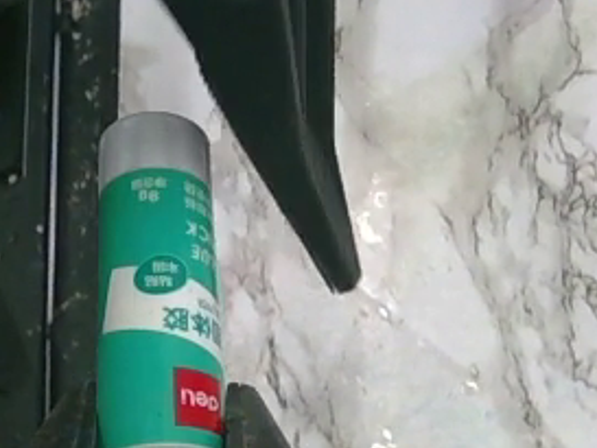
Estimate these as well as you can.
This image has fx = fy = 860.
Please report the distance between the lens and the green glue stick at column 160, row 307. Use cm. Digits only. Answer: 12.3
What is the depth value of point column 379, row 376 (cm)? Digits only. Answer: 35.5
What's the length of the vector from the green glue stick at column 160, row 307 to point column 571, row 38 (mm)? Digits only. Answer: 339
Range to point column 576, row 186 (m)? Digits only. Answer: 0.389
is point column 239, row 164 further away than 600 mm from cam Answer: No
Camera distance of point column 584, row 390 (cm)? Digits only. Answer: 35.7
